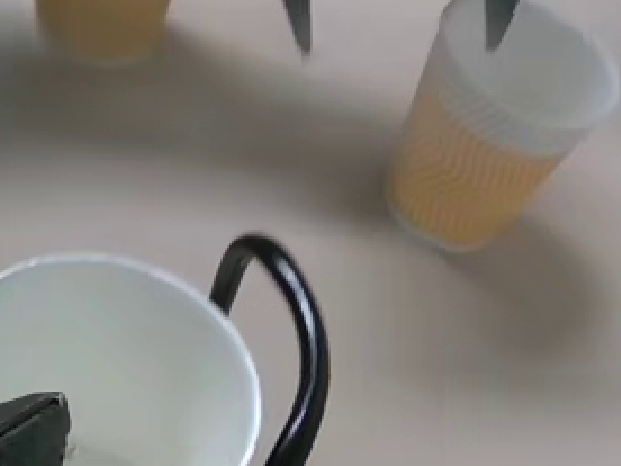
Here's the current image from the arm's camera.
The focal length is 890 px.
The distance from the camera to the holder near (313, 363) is 180 millimetres.
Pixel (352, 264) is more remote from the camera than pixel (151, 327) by 154 millimetres.
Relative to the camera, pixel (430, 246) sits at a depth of 379 millimetres.
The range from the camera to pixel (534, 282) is 385 millimetres.
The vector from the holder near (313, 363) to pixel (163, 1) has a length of 235 millimetres.
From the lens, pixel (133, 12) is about 367 millimetres away.
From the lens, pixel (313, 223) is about 369 millimetres away.
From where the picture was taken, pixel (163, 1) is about 372 millimetres away.
